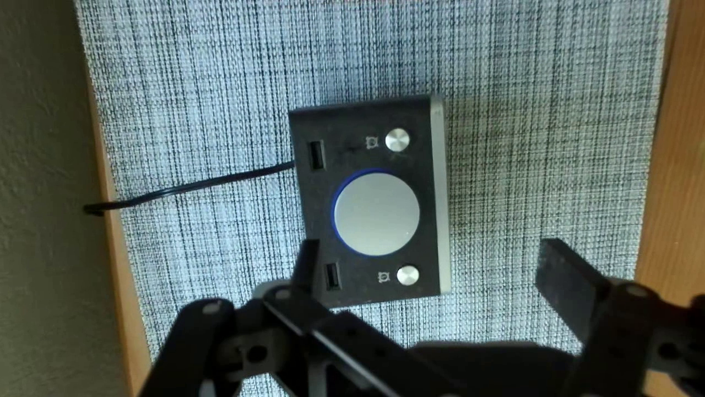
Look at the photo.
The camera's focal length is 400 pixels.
By my estimate, point (324, 266) is 19 centimeters from the camera.
By my estimate, point (294, 60) is 22 centimeters from the camera.
By my estimate, point (685, 210) is 26 centimeters from the camera.
By my estimate, point (289, 53) is 22 centimeters from the camera.
By my estimate, point (153, 163) is 24 centimeters from the camera.
By my estimate, point (396, 180) is 17 centimeters from the camera.
